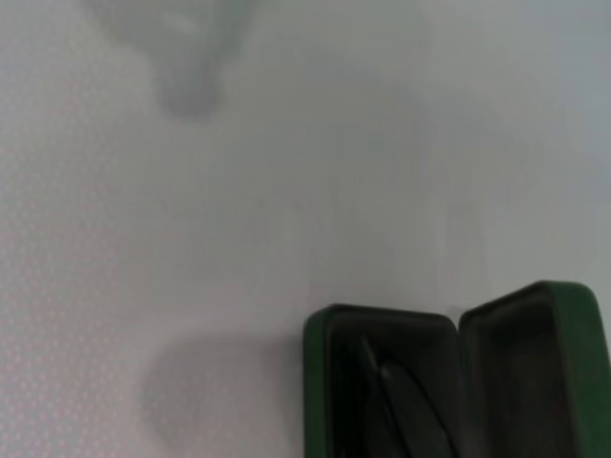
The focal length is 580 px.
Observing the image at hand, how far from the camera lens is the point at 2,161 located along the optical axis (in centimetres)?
15.3

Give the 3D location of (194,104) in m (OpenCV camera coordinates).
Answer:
(-0.038, -0.041, 0.188)

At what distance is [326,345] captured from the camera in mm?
174

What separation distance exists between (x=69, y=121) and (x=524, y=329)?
147mm

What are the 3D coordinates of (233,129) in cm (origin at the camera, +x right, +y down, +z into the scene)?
(-2.6, -3.4, 19.3)

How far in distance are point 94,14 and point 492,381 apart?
0.171 meters

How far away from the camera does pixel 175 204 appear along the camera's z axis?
175 millimetres

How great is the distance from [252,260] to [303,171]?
0.039m

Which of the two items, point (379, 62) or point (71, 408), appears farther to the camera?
point (379, 62)

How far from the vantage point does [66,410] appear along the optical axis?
145 millimetres

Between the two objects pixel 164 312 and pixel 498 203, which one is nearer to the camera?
pixel 164 312

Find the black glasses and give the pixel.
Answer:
(389, 401)

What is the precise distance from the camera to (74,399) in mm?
147

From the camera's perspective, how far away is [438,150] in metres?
0.244

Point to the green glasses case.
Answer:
[564, 364]

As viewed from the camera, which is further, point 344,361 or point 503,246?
point 503,246

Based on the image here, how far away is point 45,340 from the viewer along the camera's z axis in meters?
0.147

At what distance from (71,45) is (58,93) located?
0.65 inches

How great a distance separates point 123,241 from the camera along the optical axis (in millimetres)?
164
